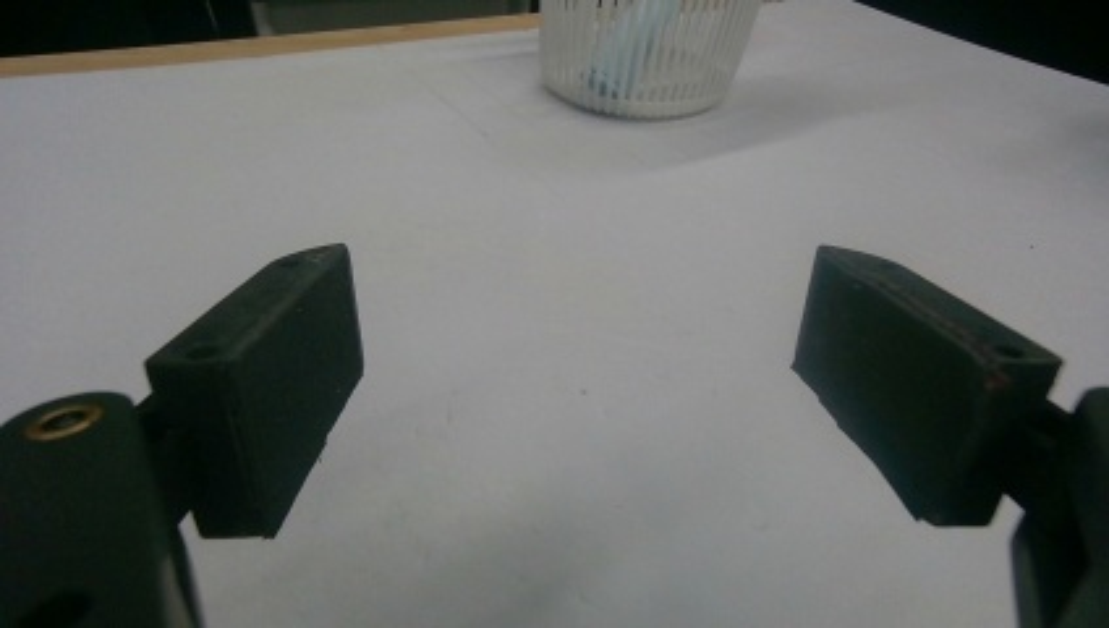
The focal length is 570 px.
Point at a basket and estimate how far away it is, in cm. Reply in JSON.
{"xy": [647, 61], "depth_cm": 31.0}
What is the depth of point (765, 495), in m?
0.158
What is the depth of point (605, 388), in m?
0.182
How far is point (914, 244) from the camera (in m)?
0.265
